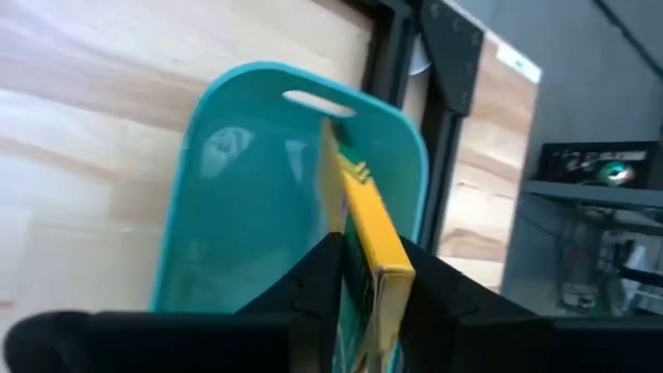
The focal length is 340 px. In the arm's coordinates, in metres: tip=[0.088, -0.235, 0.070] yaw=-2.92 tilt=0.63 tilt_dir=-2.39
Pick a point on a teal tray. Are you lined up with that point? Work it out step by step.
Teal tray: at (243, 197)
Going straight down, the gripper lands at: (270, 215)
Error right in the picture ≈ -0.014 m
Error up in the picture ≈ 0.010 m
Picture right, in the arm's axes = (cos(yaw), sin(yaw)) = (cos(-2.92), sin(-2.92)) = (-0.976, -0.220)
Picture up, in the arm's axes = (-sin(yaw), cos(yaw)) = (0.220, -0.976)
Move = error right * picture right + error up * picture up = -0.014 * (-0.976, -0.220) + 0.010 * (0.220, -0.976) = (0.016, -0.007) m
Target = tip + move = (0.088, -0.235) + (0.016, -0.007) = (0.104, -0.242) m
Length of the move = sqrt(0.016^2 + (-0.007)^2) = 0.017 m
Lined up (within 0.02 m)? 0.017 < 0.02, so yes
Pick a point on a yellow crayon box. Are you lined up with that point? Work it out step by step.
Yellow crayon box: at (365, 249)
Going straight down, the gripper lands at: (270, 215)
Error right in the picture ≈ -0.015 m (measured parallel to the ground, though from here the point appears right of the landing spot)
Error up in the picture ≈ 0.005 m (measured parallel to the ground, though from here the point appears below the landing spot)
Picture right, in the arm's axes = (cos(yaw), sin(yaw)) = (cos(-2.92), sin(-2.92)) = (-0.976, -0.220)
Picture up, in the arm's axes = (-sin(yaw), cos(yaw)) = (0.220, -0.976)
Move = error right * picture right + error up * picture up = -0.015 * (-0.976, -0.220) + 0.005 * (0.220, -0.976) = (0.016, -0.002) m
Target = tip + move = (0.088, -0.235) + (0.016, -0.002) = (0.104, -0.237) m
Length of the move = sqrt(0.016^2 + (-0.002)^2) = 0.016 m
Lined up (within 0.02 m)? 0.016 < 0.02, so yes
